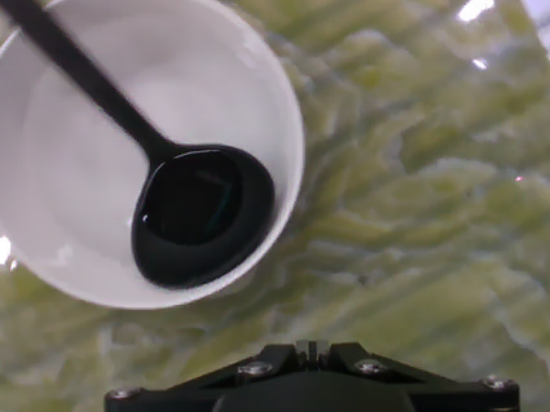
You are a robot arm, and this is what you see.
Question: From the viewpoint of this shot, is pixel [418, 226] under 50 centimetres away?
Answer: Yes.

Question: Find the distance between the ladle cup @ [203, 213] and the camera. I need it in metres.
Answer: Approximately 0.370 metres.

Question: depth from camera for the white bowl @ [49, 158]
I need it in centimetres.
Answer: Approximately 38.1 centimetres.

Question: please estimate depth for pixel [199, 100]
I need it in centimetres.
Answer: Approximately 39.0 centimetres.

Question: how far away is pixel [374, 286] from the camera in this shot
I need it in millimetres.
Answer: Approximately 420 millimetres.

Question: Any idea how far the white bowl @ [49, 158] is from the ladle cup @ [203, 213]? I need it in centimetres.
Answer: Approximately 10.3 centimetres.

